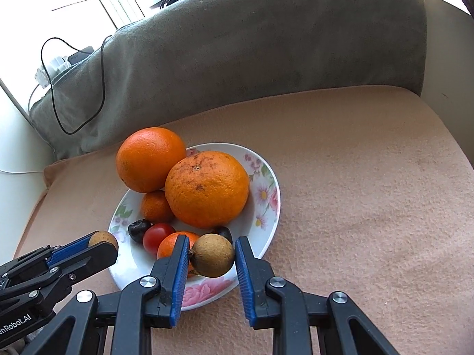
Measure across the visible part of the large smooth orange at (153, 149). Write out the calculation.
Physical span: about 6.9 cm
Edges: (127, 186), (168, 130)
Span in pixels = sqrt((168 - 127)^2 + (186 - 130)^2) = 69 px
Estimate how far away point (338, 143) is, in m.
0.194
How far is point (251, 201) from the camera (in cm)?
18.1
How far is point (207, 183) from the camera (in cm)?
15.6
